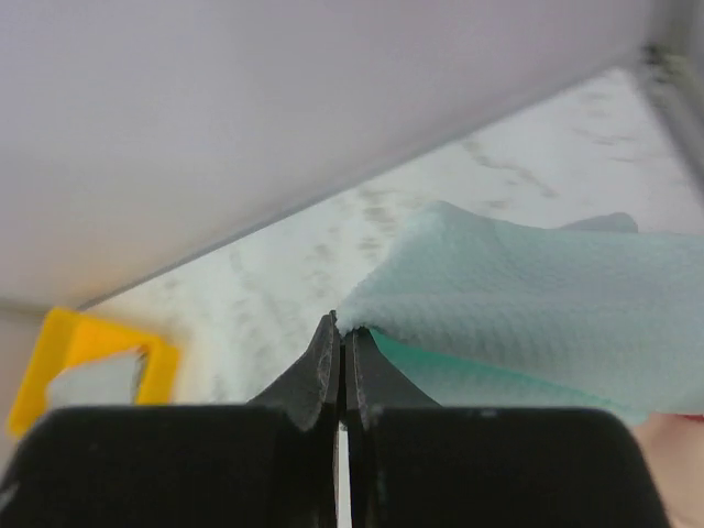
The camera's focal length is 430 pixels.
how far pixel (48, 179) from pixel (653, 172)
I need it in centimeters.

Around 73.9 centimetres.

From this vantage point, how far off is pixel (653, 172), in centimeters?

Around 46.8 centimetres.

Camera distance of pixel (48, 179), in centimeters?

Around 56.4 centimetres.

Judge whether pixel (504, 395) lies more than 40 centimetres away from the camera. (Y/N)

N.

What's the depth of pixel (339, 349) in this frame, in centimeters?

Around 11.0 centimetres.

camera to pixel (483, 90) distance pls
I need it in centimeters.

Around 53.3 centimetres.

